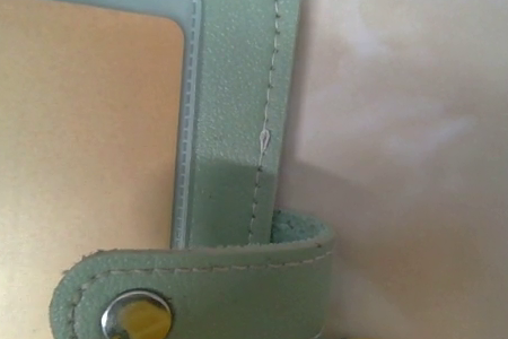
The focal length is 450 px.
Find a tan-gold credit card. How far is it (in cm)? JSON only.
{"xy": [63, 90], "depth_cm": 7.5}
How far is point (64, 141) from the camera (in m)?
0.077
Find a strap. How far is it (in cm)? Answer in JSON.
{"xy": [259, 296], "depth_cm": 6.9}
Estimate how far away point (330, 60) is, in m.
0.077
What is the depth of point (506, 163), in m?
0.076
